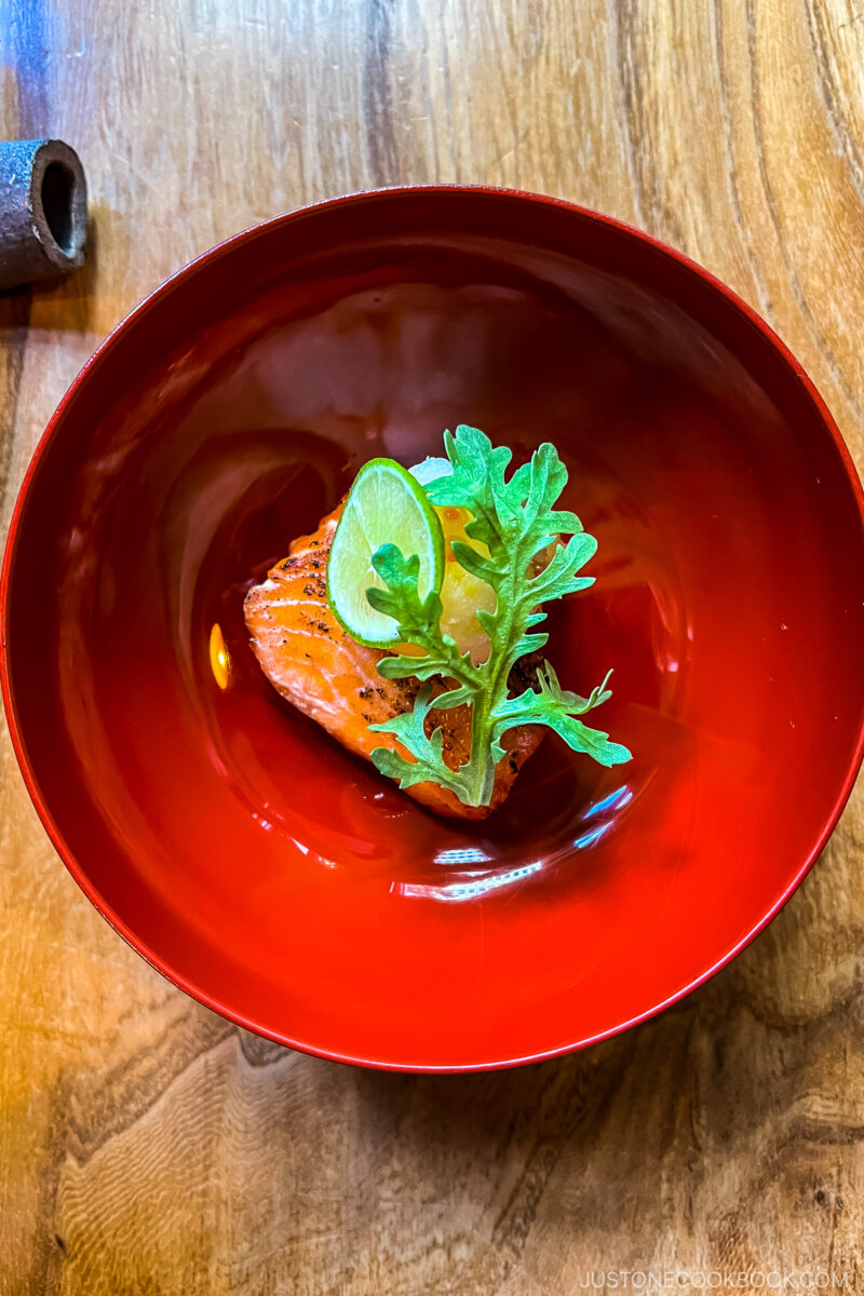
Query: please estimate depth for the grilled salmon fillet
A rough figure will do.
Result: Approx. 252mm
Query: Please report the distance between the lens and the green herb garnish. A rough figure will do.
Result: Approx. 225mm
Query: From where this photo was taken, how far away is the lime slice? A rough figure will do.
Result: Approx. 232mm
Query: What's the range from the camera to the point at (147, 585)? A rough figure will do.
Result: Approx. 248mm
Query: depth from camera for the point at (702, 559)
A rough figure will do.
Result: Approx. 251mm
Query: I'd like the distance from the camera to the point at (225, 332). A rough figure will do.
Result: Approx. 239mm
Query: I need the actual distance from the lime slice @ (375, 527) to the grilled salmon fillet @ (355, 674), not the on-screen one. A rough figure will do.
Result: Approx. 34mm
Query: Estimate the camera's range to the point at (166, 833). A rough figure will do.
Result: Approx. 244mm
